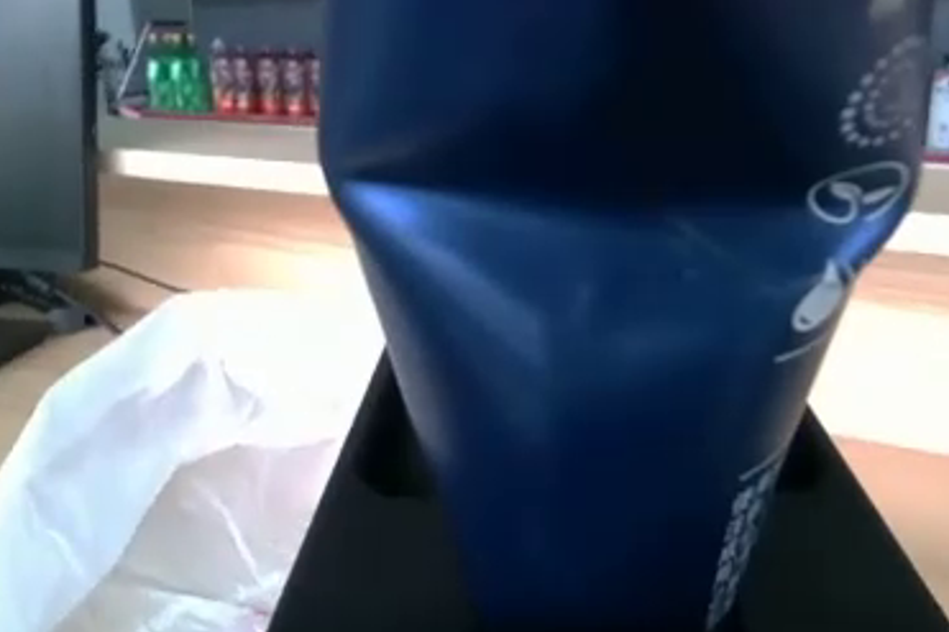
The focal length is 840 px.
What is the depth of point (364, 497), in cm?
7.7
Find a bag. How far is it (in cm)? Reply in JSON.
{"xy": [172, 482], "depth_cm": 44.3}
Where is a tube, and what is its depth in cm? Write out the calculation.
Position in the image: (633, 198)
Endpoints: (346, 222), (899, 222)
Size in pixels = 899 − 346 = 553 px
True size ≈ 3.5 cm
Distance from the camera = focal length × true size ÷ size in pixels = 840 × 3.5 ÷ 553 = 5.3 cm
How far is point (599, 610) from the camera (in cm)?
6.4
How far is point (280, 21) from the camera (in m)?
2.178
